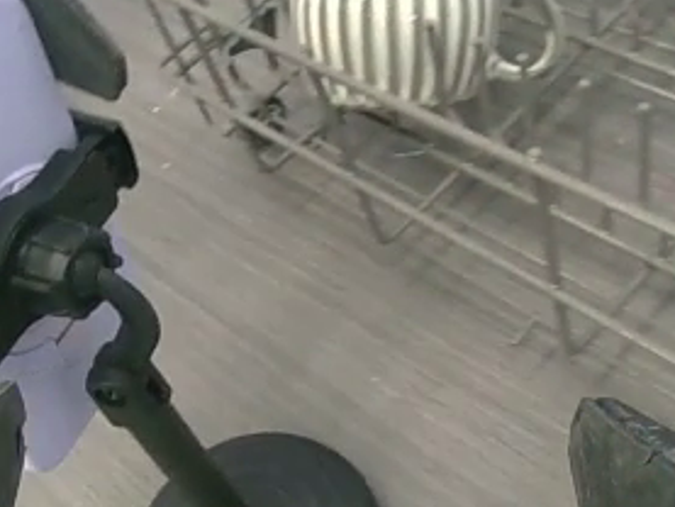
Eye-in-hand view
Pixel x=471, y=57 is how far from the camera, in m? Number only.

0.443

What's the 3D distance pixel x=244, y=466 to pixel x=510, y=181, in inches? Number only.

8.2

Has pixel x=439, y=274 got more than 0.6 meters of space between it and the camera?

no

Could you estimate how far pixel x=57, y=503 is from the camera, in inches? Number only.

18.5

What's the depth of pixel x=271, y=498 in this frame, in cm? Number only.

40.6

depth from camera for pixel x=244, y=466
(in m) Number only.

0.421

